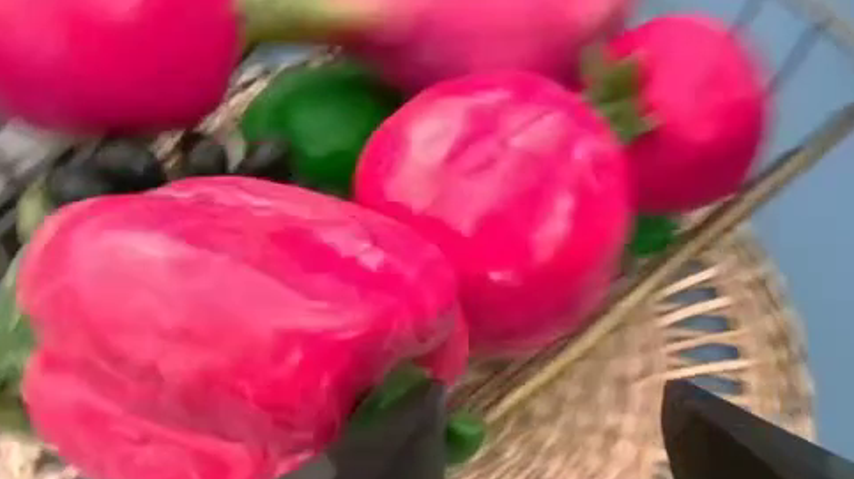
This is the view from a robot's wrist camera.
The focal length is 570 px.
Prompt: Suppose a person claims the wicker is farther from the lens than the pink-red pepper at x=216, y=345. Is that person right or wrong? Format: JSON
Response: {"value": "right"}

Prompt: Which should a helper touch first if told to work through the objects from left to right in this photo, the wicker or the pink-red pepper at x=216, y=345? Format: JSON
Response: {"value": "the pink-red pepper"}

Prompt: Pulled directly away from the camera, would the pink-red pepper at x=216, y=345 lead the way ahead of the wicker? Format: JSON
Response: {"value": "no"}

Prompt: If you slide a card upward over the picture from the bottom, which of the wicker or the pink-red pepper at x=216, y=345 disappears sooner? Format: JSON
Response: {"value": "the wicker"}

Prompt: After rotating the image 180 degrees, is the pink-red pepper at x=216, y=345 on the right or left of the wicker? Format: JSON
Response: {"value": "right"}

